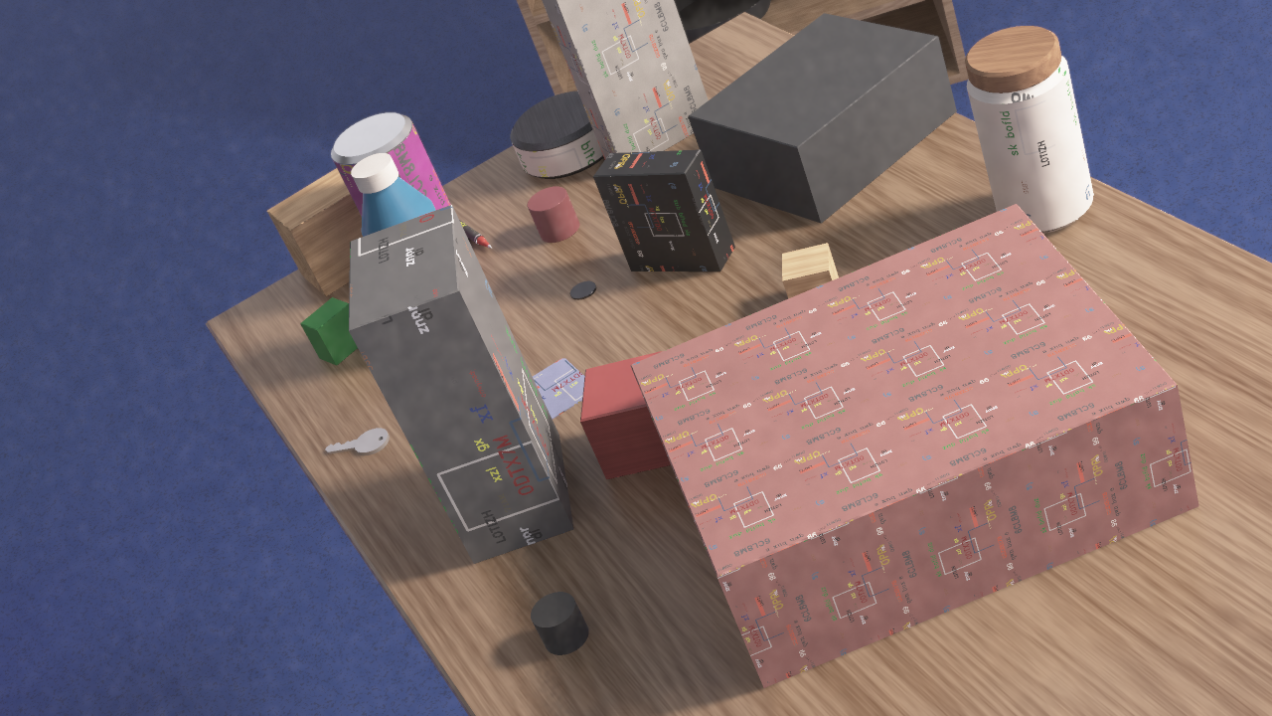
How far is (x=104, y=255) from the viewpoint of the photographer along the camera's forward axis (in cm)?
358.4

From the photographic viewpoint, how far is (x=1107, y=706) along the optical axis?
2.691 ft

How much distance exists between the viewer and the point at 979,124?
109.4 cm

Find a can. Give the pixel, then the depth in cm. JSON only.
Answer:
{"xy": [556, 138], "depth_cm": 137.3}

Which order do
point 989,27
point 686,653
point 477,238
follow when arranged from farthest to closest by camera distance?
point 989,27, point 477,238, point 686,653

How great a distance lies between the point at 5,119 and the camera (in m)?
4.38

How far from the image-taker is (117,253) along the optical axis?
3.57m

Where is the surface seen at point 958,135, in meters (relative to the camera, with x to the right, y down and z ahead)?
(0.236, -0.163, 1.251)

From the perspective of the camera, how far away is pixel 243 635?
2.47 m

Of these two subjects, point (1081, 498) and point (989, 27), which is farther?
point (989, 27)

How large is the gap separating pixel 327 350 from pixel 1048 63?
56.1 centimetres

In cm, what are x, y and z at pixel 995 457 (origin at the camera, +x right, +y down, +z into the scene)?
(17.9, 5.0, 85.0)

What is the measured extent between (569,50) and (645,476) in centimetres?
40.1

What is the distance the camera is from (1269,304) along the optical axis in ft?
3.29

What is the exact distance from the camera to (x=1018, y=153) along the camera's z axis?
1.08 meters

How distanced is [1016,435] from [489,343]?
0.995 ft

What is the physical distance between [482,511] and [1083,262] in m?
0.41

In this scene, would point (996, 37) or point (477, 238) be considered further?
point (477, 238)
